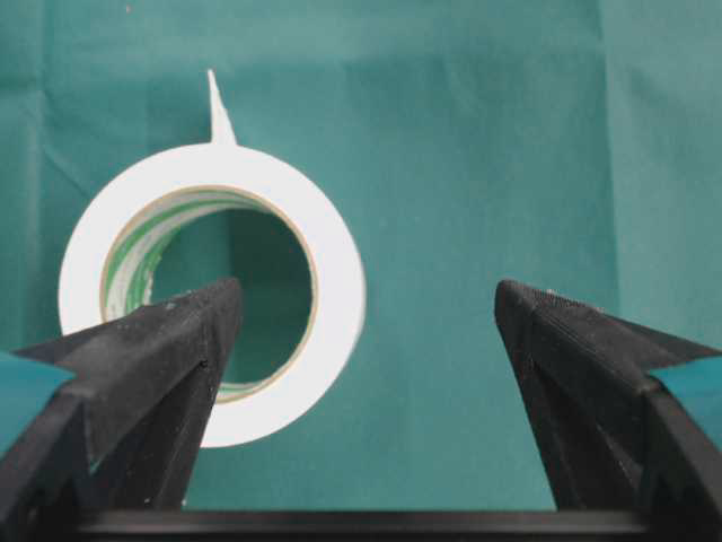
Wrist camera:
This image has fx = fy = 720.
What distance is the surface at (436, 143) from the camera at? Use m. The surface at (436, 143) sits about 0.312 metres away.
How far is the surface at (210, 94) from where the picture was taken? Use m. About 0.317 metres.
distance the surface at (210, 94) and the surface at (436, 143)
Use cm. 10.2 centimetres or so.
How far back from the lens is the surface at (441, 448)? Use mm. The depth is 296 millimetres.
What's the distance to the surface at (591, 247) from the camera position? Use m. The depth is 0.303 metres.
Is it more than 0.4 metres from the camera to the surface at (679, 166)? no
